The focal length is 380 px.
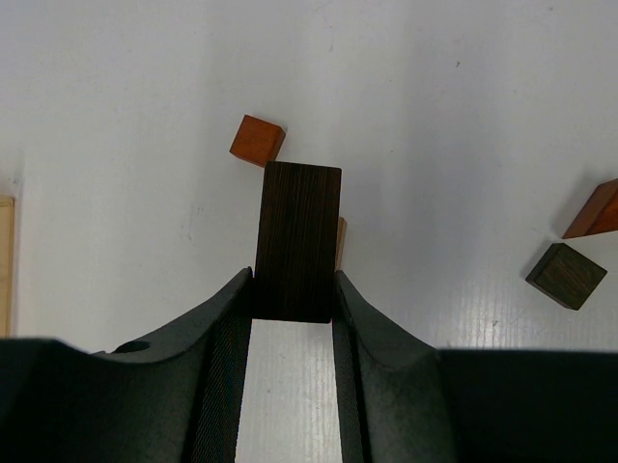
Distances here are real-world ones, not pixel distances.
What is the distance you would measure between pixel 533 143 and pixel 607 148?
44 mm

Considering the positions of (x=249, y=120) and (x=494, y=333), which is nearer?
(x=494, y=333)

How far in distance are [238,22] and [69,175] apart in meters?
0.184

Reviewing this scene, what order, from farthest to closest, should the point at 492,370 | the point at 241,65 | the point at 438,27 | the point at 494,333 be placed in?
the point at 241,65 > the point at 438,27 > the point at 494,333 > the point at 492,370

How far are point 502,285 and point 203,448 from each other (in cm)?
22.0

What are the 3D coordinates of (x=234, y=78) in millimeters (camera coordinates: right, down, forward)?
(-56, -119, 287)

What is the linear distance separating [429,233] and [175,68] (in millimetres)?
232

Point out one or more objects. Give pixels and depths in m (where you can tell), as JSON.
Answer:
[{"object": "tan block", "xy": [341, 242]}, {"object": "reddish-brown cube", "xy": [257, 140], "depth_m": 0.265}, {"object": "dark brown cuboid", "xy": [297, 236], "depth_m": 0.141}]

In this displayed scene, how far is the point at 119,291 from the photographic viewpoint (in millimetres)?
291

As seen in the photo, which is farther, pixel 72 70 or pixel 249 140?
pixel 72 70

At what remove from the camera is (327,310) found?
0.138m

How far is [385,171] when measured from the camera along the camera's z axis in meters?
0.262

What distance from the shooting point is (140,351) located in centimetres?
7.2

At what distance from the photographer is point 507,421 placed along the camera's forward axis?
30 millimetres

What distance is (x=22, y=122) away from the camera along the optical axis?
0.319m

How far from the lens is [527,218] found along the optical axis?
0.243m

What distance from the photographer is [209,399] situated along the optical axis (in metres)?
0.083

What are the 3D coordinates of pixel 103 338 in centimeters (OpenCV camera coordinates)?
(-15.8, 8.1, 29.0)
